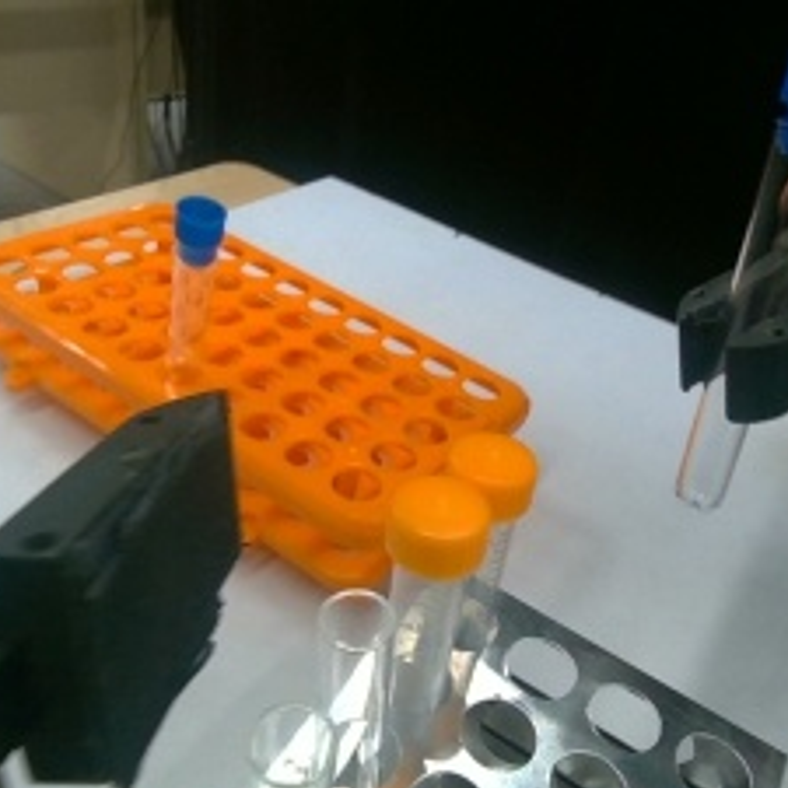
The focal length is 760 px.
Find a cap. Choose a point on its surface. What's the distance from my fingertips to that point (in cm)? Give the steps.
Where the fingertips would meet: pixel (530, 470), depth ≈ 11.4 cm
Cap: pixel (436, 523), depth ≈ 15.1 cm
Ahead = object depth - fingertip depth = 15.1 - 11.4 = 3.7 cm
Right of the fingertips ≈ -1.5 cm
Down from the fingertips ≈ 1.3 cm
Straight-line distance = √(ahead² + right² + down²) = √(3.7² + (-1.5)² + 1.3²) = 4.2 cm
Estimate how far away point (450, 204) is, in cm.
129.1
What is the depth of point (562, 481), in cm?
37.5
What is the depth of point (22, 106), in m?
1.548
